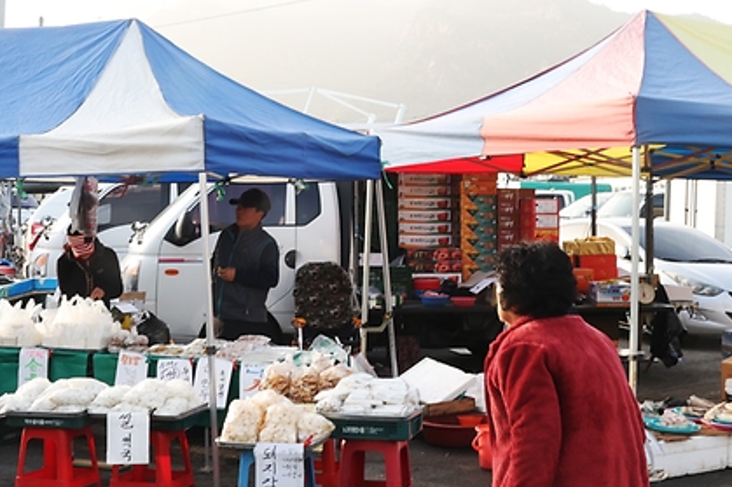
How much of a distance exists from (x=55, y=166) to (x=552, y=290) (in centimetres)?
486

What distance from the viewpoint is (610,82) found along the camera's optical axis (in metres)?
8.51

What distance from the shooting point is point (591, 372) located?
12.4ft

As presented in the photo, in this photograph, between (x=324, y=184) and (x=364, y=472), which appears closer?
(x=364, y=472)

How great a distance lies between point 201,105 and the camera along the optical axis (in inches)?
327

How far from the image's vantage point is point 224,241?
9.97 m

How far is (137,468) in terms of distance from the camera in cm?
762

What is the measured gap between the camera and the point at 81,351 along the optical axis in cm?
866

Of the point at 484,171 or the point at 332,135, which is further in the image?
the point at 484,171

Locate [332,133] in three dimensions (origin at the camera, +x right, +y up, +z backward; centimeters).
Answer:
(-24, 82, -884)

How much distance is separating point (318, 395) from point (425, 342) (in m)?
4.95

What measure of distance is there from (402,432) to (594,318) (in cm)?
517

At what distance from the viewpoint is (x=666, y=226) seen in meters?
15.4

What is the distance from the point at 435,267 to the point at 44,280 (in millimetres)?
4822

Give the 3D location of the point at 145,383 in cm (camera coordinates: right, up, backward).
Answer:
(-134, -85, -740)

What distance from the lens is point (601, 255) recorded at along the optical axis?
12.1 metres

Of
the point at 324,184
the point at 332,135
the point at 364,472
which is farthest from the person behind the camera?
the point at 324,184

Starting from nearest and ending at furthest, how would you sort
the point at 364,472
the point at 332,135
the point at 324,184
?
the point at 364,472 → the point at 332,135 → the point at 324,184

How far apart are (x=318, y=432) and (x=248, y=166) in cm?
186

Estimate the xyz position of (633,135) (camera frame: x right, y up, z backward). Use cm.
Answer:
(171, 69, -754)

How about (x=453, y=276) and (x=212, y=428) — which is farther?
(x=453, y=276)

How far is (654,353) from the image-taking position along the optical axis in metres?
12.7

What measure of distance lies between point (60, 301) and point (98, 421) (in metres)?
3.54
